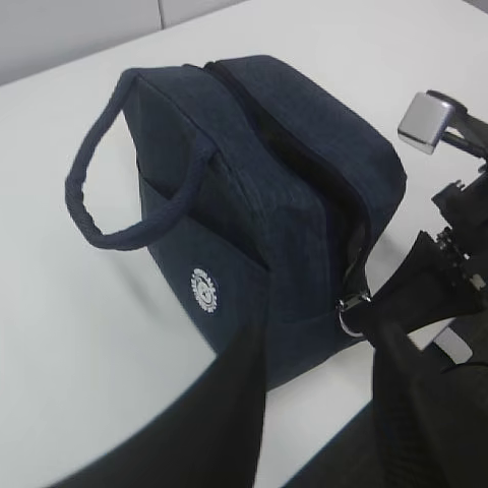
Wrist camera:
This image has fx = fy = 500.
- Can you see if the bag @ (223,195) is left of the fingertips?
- Yep.
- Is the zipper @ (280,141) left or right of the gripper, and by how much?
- Looks like 2.2 centimetres to the left.
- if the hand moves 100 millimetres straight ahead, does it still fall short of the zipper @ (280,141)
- Yep.
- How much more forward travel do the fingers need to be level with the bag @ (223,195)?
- 18.6 centimetres forward.
